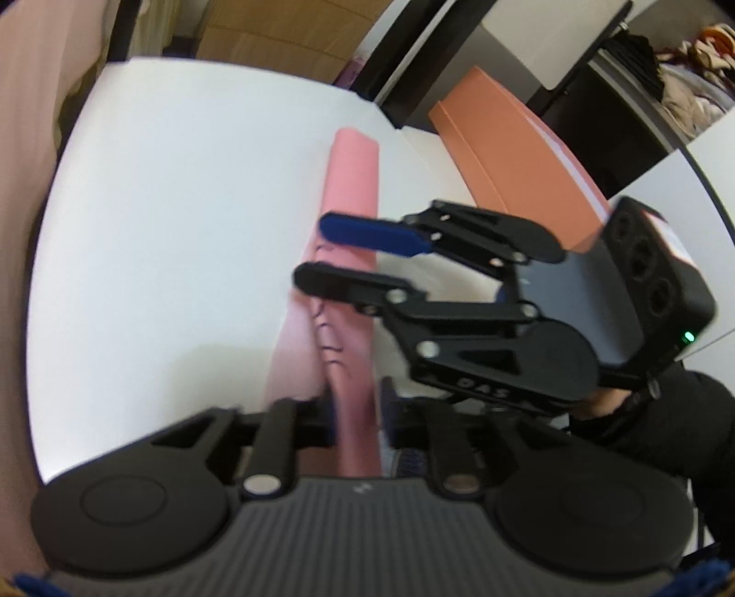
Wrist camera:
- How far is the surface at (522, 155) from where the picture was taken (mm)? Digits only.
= 343
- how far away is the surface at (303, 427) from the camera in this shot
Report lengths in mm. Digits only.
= 100
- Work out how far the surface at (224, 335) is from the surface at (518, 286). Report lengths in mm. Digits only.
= 156
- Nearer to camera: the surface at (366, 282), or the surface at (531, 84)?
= surface at (366, 282)
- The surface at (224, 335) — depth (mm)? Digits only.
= 173
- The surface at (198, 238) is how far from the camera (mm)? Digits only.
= 190
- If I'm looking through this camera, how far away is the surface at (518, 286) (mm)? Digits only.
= 155
